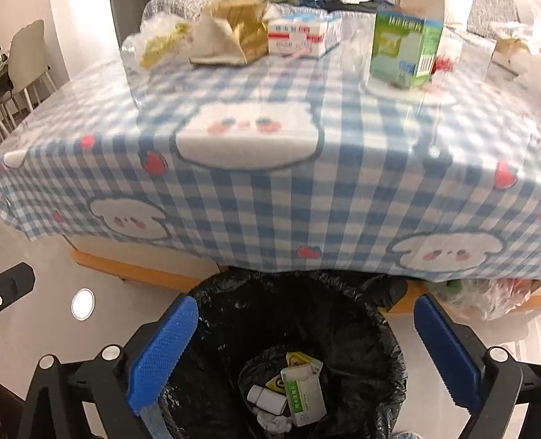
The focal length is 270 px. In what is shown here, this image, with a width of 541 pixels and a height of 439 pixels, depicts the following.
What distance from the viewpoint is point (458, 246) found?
0.206 m

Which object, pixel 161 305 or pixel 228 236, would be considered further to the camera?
pixel 161 305

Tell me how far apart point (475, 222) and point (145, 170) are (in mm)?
279

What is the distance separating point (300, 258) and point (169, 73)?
0.269 meters

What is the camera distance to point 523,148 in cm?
15.5

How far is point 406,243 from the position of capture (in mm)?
219

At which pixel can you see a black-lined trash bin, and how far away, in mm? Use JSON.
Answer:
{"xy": [214, 323], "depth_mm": 335}

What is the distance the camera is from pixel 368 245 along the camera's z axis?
0.759ft

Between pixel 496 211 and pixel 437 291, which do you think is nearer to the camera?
pixel 496 211

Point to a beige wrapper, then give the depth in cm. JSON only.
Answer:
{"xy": [218, 40], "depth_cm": 24.0}

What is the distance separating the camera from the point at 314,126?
0.564 feet

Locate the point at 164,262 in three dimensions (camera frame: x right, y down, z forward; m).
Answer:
(-0.179, 0.071, 0.423)

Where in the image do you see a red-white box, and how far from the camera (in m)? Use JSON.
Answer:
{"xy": [297, 36], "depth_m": 0.256}

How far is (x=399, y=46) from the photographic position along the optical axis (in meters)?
0.188

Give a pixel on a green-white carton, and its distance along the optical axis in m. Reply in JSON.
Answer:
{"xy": [404, 49], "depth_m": 0.186}

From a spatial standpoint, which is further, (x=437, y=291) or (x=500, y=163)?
(x=437, y=291)

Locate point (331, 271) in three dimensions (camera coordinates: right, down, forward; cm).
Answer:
(7.5, 6.4, 32.2)

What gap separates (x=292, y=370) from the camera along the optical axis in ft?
1.449

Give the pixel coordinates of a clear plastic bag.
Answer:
[153, 40]

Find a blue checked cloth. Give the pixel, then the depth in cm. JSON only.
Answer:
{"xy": [301, 182], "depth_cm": 18.5}

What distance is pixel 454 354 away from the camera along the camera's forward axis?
0.063m

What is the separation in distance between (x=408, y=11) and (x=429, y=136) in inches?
5.01

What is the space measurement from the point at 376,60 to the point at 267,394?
0.532m
